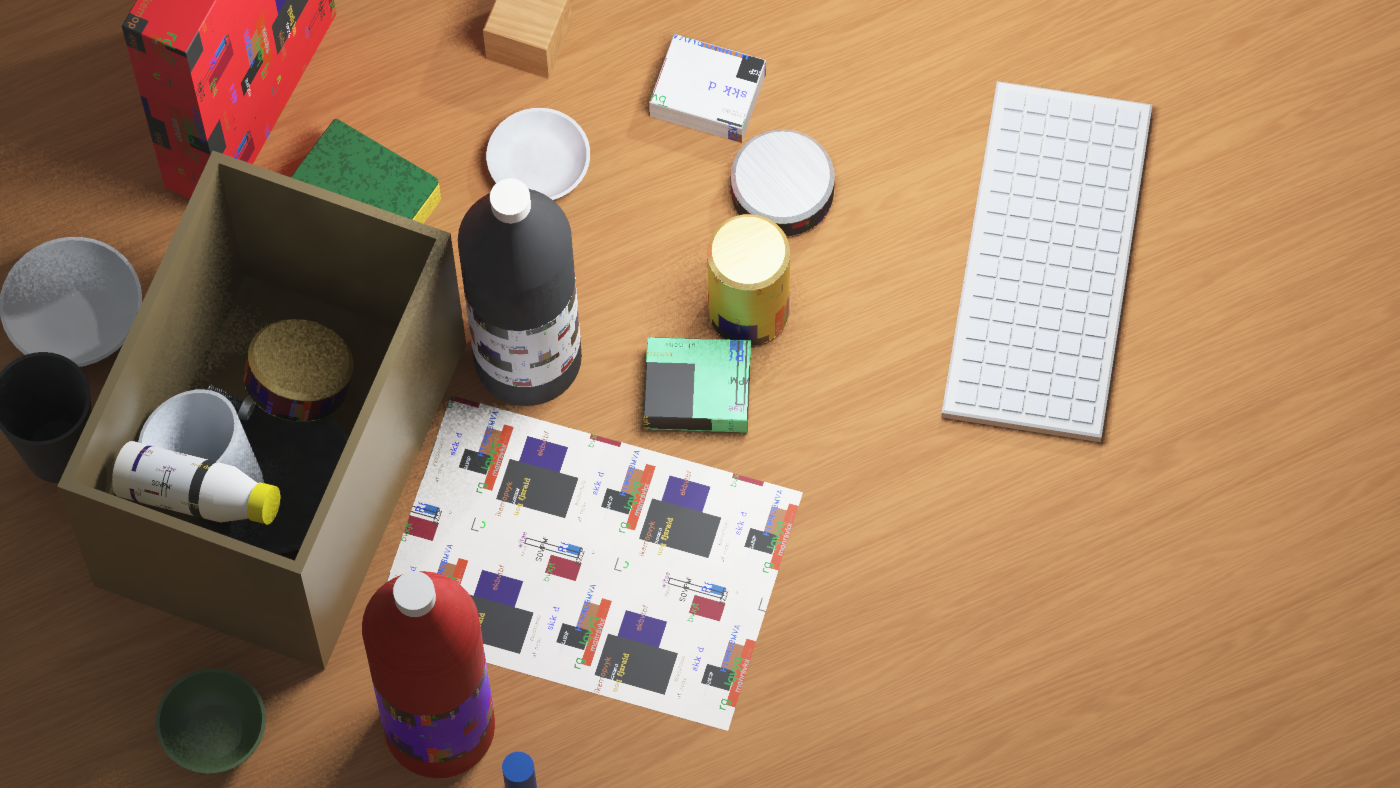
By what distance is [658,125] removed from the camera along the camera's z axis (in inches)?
159.07

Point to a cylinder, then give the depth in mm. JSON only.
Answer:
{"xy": [519, 771], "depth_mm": 3768}

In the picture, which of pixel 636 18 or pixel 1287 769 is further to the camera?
pixel 636 18

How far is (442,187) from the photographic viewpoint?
13.193 feet

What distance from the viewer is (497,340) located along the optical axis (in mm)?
3830

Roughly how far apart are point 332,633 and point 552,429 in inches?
9.94

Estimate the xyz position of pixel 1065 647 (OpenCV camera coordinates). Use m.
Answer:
(0.290, 0.201, 3.863)

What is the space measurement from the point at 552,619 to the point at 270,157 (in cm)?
47.1

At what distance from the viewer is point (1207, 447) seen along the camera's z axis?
3926mm

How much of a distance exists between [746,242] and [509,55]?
308 mm

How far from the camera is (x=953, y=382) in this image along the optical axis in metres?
3.935

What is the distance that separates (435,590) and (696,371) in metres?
0.424

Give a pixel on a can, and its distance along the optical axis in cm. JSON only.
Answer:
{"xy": [748, 279], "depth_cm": 385.4}

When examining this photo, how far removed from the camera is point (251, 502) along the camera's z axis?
3721mm

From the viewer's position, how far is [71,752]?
3839 mm

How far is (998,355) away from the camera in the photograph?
3940mm

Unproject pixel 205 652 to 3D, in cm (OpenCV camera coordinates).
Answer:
(-39.3, 20.5, 386.9)
